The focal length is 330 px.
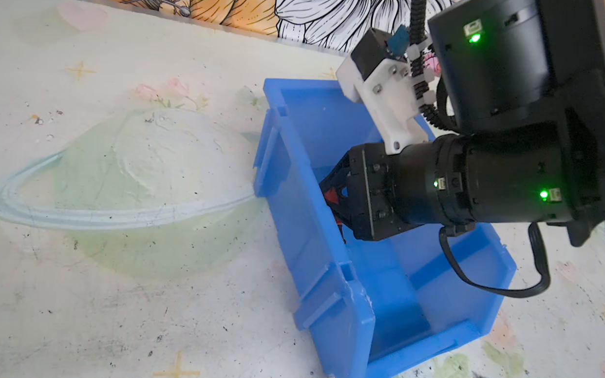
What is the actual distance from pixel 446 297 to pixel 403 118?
0.17 m

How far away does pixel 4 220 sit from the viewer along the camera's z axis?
274 mm

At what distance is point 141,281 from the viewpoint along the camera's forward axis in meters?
0.28

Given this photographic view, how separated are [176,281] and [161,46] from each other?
303mm

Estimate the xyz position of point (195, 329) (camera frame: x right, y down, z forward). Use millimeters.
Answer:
(-88, 109, 268)

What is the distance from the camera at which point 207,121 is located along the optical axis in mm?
397

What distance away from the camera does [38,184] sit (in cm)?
30.0

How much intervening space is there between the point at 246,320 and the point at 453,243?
0.20 meters

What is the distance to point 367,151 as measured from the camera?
9.05 inches

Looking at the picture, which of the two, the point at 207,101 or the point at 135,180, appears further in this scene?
the point at 207,101

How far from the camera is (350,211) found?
0.24 m

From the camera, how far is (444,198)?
209mm

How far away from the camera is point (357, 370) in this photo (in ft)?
0.69

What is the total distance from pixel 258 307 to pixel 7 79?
33.5cm

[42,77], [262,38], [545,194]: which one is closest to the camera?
[545,194]

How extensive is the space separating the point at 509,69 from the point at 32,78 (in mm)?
434

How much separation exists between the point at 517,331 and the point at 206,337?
13.35 inches

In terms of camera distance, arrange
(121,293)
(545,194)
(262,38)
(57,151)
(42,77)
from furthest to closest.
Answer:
(262,38) → (42,77) → (57,151) → (121,293) → (545,194)

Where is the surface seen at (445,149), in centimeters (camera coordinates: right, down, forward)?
(9.2, -2.3, 21.1)

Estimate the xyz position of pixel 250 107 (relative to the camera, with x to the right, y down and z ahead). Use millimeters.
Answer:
(-66, -95, 431)

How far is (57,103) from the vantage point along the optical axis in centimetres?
35.1

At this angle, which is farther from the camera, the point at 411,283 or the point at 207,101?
the point at 207,101

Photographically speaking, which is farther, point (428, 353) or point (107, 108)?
point (107, 108)
